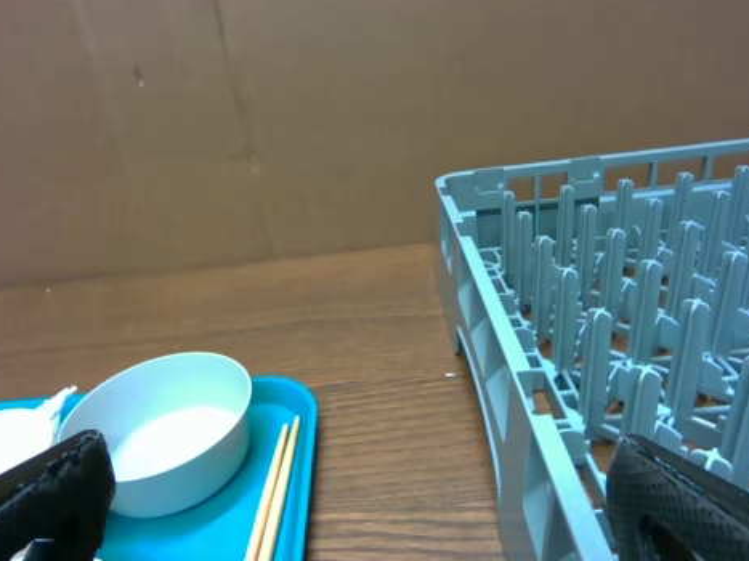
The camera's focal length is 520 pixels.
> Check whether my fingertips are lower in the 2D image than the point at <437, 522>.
No.
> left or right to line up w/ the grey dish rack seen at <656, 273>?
Right.
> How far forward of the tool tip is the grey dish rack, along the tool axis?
Around 22.3 centimetres.
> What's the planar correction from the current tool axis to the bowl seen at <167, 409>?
Left: 13.9 centimetres; down: 17.6 centimetres.
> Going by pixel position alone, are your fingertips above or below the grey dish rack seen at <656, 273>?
Below.
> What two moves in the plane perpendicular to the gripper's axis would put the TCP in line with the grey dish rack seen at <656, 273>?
Right: 18.5 centimetres; down: 6.5 centimetres.
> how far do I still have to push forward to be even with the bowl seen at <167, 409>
Around 22.6 centimetres.
